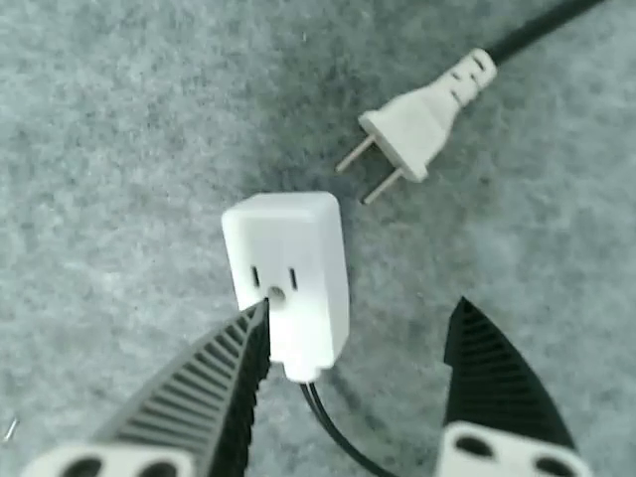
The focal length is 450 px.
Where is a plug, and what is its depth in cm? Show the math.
Position in the image: (411, 126)
Opposite edges: (402, 94), (437, 155)
Size in the image = sqrt((437 - 402)**2 + (155 - 94)**2) = 70 px
Real size ~ 2.0 cm
Depth = focal length * real size / size in the image = 450 * 2.0 / 70 = 12.9 cm
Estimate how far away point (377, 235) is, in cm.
14.5
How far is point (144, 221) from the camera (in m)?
0.14
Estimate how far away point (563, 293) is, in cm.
15.3
